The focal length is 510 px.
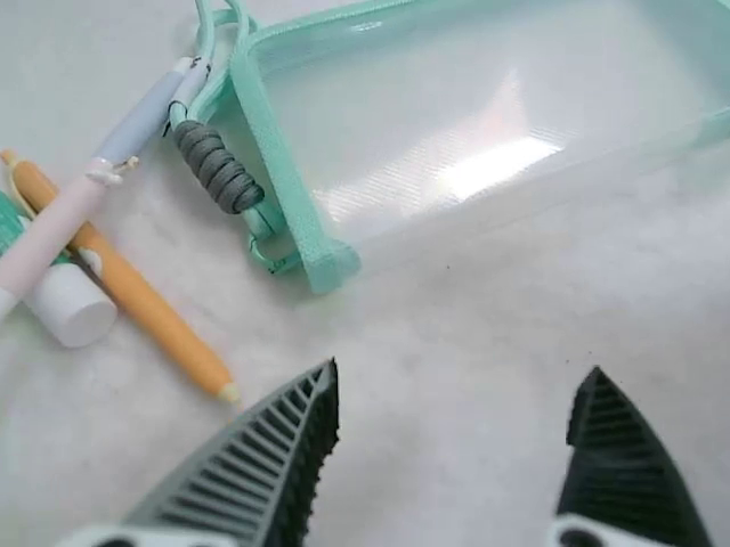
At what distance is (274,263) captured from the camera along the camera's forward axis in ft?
0.617

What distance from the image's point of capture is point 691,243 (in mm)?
191

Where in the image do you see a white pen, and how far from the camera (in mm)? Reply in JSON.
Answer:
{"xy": [66, 217], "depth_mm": 175}

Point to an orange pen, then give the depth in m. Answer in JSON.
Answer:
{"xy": [138, 301], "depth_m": 0.179}

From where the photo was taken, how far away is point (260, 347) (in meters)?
0.178

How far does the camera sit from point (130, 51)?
0.816ft

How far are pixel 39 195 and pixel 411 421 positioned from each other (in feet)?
0.522

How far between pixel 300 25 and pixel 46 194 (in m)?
0.122

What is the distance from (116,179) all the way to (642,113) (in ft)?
0.697

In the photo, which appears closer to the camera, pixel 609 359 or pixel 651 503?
pixel 651 503

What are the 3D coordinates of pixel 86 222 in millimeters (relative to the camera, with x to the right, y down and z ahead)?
(-104, -19, 191)

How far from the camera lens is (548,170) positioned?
0.207 m

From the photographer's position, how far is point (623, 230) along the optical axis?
0.636 feet

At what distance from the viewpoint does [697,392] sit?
16.6cm

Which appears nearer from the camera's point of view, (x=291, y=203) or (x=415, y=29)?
(x=291, y=203)

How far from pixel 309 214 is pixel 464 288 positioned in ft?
0.203

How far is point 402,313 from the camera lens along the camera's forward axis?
0.597 ft

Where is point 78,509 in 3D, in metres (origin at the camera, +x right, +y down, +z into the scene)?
(-0.088, 0.072, 0.157)
